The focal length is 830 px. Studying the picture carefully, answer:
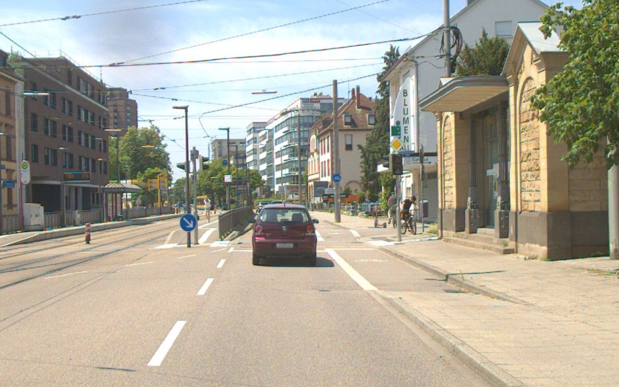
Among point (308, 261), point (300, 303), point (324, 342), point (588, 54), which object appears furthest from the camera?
point (308, 261)

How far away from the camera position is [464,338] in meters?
8.72

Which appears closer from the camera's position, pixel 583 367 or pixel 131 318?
pixel 583 367

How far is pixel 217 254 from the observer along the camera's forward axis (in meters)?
23.4

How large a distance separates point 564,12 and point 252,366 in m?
9.10

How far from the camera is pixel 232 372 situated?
7270mm

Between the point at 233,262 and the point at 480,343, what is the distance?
1268 cm

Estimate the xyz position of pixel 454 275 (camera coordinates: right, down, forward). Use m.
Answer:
(2.93, 1.60, 16.99)

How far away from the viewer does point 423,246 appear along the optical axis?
989 inches

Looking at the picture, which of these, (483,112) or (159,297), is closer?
(159,297)

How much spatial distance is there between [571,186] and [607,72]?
261 inches

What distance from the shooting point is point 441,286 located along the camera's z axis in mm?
15210

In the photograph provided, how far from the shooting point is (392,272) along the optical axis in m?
18.1

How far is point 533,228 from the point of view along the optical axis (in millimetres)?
20162

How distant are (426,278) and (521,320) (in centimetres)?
672

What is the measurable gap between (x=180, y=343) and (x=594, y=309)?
5495 millimetres

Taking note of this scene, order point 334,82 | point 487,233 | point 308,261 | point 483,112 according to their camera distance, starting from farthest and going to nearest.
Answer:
point 334,82 > point 483,112 > point 487,233 > point 308,261

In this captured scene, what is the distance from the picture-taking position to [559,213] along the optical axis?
18.9 metres

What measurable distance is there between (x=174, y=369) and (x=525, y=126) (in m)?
15.3

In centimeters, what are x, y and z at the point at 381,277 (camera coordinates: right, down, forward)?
(146, 162, 1682)

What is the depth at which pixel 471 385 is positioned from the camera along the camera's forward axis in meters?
6.93

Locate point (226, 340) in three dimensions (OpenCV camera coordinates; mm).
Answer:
(-900, 1518, 8945)

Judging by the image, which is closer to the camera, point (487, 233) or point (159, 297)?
point (159, 297)
